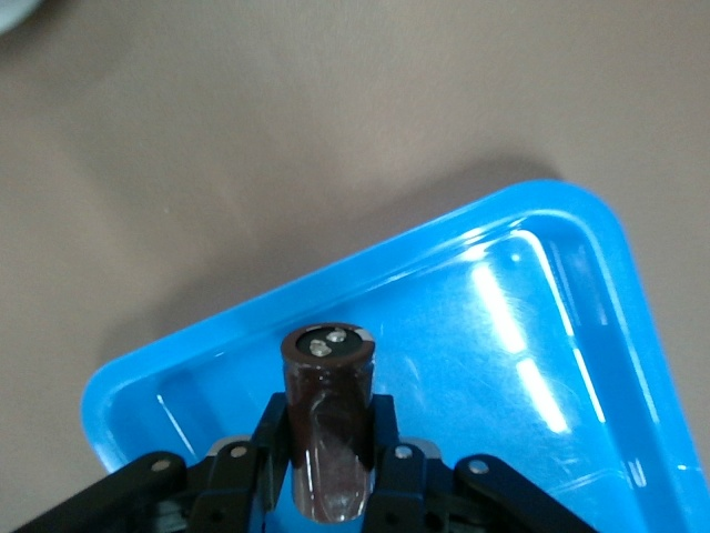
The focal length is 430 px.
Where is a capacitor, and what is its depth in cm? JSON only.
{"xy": [330, 426], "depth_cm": 12.9}
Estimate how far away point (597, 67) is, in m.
0.18
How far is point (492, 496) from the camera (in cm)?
9.8
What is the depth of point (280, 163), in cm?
20.0
